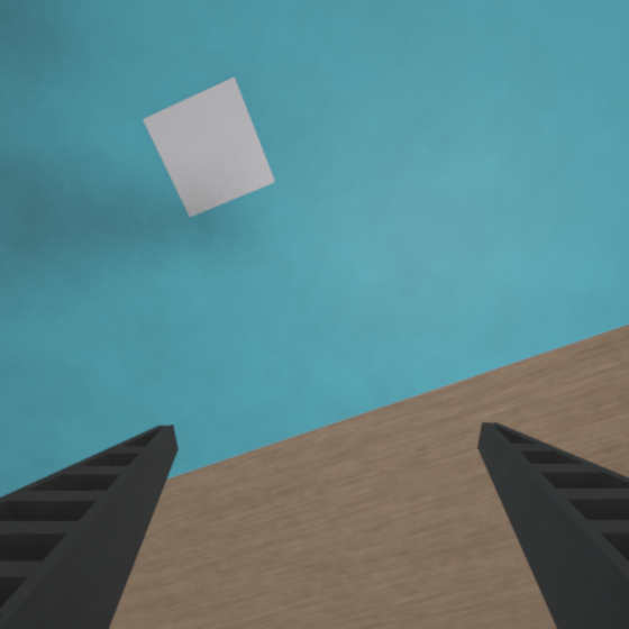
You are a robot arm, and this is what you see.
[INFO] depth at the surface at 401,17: 0.243 metres
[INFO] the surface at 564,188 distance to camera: 0.279 metres
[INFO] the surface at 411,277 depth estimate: 0.306 metres
